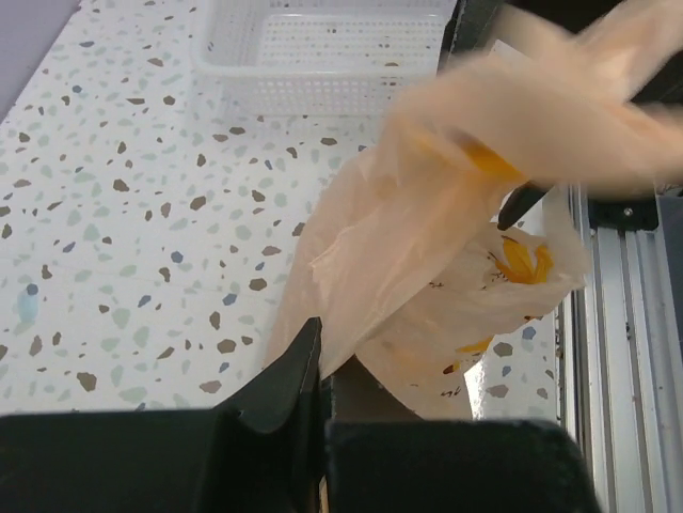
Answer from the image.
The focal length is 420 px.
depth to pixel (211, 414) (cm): 3.4
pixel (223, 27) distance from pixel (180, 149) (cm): 15.5
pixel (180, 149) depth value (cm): 52.1
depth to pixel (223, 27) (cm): 49.7
